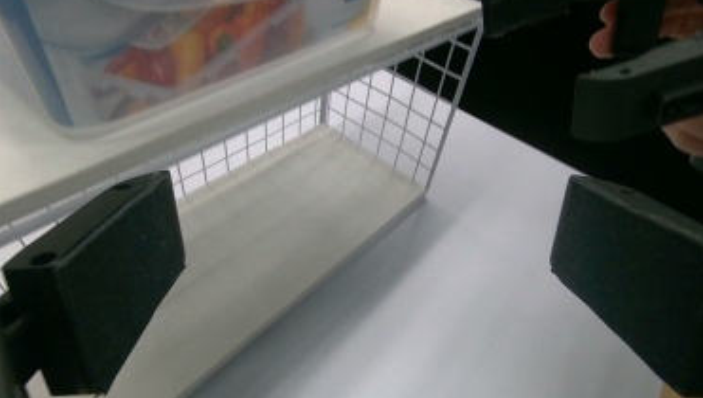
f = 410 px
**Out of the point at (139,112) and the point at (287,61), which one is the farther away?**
Of the point at (139,112) and the point at (287,61), the camera is farther from the point at (287,61).

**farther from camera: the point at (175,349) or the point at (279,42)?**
Comparing the point at (175,349) with the point at (279,42), the object at greater depth is the point at (175,349).

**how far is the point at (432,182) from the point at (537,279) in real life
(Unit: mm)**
The straight-line distance between the point at (537,279) and the point at (432,182) is 144 millimetres.

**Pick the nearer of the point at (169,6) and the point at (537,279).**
Between the point at (169,6) and the point at (537,279), the one that comes first in depth is the point at (169,6).

